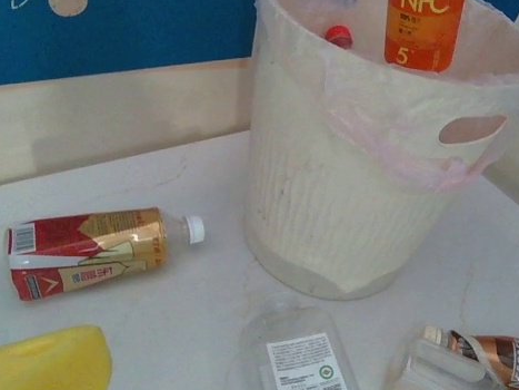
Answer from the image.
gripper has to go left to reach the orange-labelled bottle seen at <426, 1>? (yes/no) no
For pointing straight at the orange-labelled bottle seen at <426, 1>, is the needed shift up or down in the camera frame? up
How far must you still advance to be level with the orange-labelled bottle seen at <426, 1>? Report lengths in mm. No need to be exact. 258
